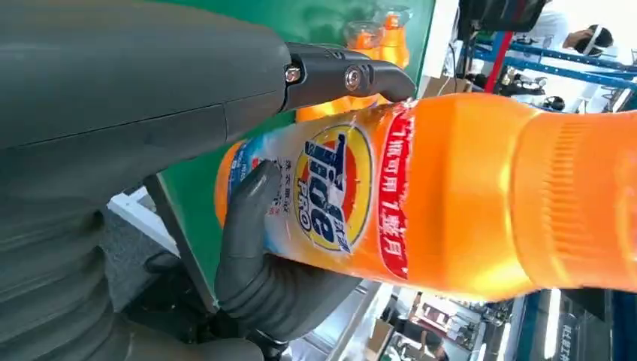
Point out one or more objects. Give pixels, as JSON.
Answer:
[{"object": "bottle", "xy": [451, 189]}]

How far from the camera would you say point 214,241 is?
1.321ft

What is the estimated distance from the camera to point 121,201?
0.933 metres
